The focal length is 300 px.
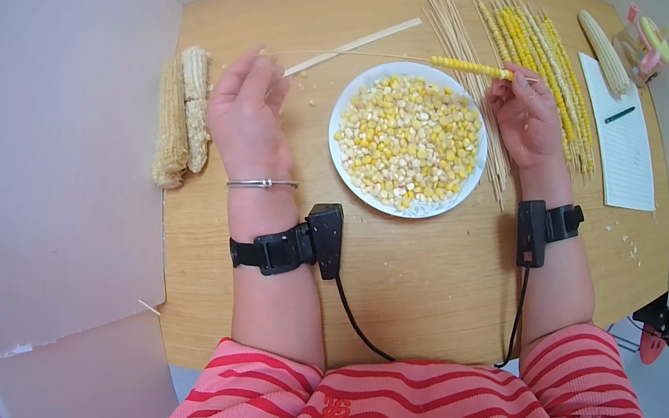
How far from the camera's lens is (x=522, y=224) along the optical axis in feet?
0.856

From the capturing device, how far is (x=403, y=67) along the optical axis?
1.060ft

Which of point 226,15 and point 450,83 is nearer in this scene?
point 450,83

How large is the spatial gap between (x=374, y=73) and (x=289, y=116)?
12.1 cm

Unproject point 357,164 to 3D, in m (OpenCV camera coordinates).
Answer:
(0.025, -0.048, 0.320)

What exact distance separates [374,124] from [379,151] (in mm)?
31

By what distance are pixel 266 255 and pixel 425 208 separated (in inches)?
6.76

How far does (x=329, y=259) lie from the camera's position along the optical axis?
0.919 ft

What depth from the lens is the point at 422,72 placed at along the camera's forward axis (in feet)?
1.053

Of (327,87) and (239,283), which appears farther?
(327,87)

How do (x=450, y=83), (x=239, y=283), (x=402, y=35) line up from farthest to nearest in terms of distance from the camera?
(x=402, y=35), (x=450, y=83), (x=239, y=283)

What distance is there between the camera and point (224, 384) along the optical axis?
0.697 feet

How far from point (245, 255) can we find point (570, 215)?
348 mm

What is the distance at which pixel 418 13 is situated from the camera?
35.9 cm

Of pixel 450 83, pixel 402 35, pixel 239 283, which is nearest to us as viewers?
pixel 239 283

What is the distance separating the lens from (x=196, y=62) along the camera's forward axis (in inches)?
13.93

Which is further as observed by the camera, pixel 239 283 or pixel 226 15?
pixel 226 15

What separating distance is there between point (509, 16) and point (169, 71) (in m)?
0.506

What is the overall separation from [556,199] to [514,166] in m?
0.080

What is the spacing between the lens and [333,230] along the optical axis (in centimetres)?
27.3

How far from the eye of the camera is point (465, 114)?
30.4 cm

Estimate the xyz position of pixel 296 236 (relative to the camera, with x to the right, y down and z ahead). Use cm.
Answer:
(-3.5, 2.6, 27.3)

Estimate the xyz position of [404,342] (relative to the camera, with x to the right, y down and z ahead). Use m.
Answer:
(0.089, 0.162, 0.331)
